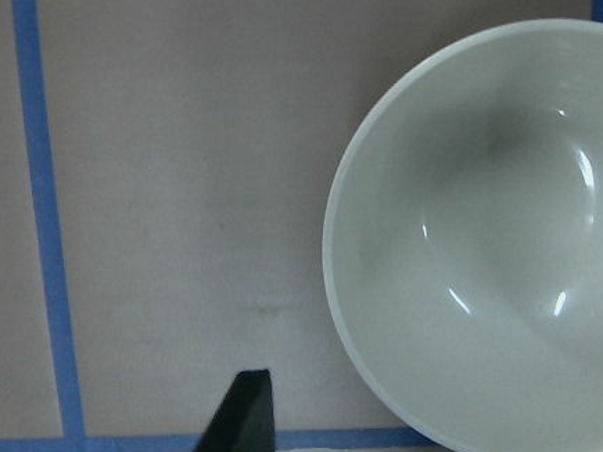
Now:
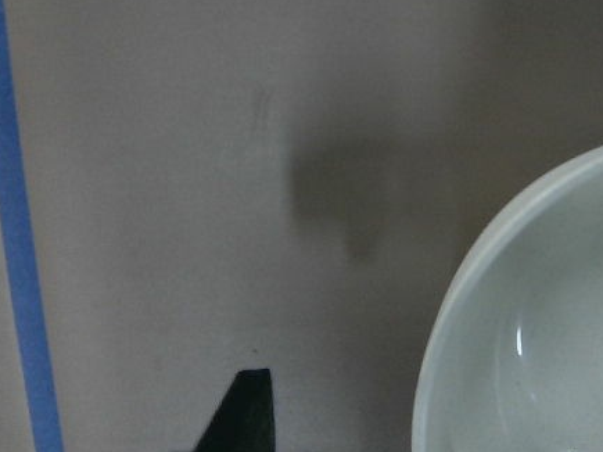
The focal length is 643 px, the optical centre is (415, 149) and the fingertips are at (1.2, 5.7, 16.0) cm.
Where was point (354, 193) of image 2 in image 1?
[302, 98]
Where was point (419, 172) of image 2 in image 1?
[352, 81]
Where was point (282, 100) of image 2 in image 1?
[245, 23]
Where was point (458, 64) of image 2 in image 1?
out of view
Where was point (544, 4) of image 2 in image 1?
out of view
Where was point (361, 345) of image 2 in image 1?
[305, 221]
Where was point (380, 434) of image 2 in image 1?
[319, 294]
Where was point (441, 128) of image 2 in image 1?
[368, 46]
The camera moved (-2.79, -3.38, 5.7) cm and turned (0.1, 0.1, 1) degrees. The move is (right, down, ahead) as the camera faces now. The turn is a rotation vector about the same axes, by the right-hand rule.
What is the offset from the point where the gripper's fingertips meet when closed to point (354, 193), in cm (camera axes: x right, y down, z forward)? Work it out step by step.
Match in image 1: (302, 98)
Lens distortion: small
With the camera's turn undone = (302, 98) rotated by (-0.1, -0.1, -1) degrees = (300, 101)
Shift in y = 101 - 193 = -92 px
Pixels from centre = 101 - 149 = -48 px
Depth = (focal length * move down - pixels from centre * move ahead) / shift = (643 * (-3.38) - (-48) * 5.7) / (-92) = (-2173.34 - (-273.6)) / (-92) = -1899.74 / (-92) = 20.6 cm
Right of the camera = (x - centre x) * depth / focal length = (354 - 415) * 20.6 / 643 = -2.0 cm
Down from the camera = (y - centre y) * depth / focal length = (193 - 149) * 20.6 / 643 = 1.4 cm
Offset = (right, down, depth) - fingertips = (-2.0, 1.4, 20.6) - (1.2, 5.7, 16.0) = (-3.2, -4.3, 4.6) cm
Between the fingers? no
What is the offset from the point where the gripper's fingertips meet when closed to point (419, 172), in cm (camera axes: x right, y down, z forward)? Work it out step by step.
Match in image 1: (352, 81)
Lens distortion: small
With the camera's turn undone = (352, 81) rotated by (-0.1, -0.1, -1) degrees = (350, 83)
Shift in y = 83 - 172 = -89 px
Pixels from centre = 83 - 149 = -66 px
Depth = (focal length * move down - pixels from centre * move ahead) / shift = (643 * (-3.38) - (-66) * 5.7) / (-89) = (-2173.34 - (-376.2)) / (-89) = -1797.14 / (-89) = 20.2 cm
Right of the camera = (x - centre x) * depth / focal length = (419 - 415) * 20.2 / 643 = 0.1 cm
Down from the camera = (y - centre y) * depth / focal length = (172 - 149) * 20.2 / 643 = 0.7 cm
Offset = (right, down, depth) - fingertips = (0.1, 0.7, 20.2) - (1.2, 5.7, 16.0) = (-1.1, -5.0, 4.2) cm
Between the fingers? no
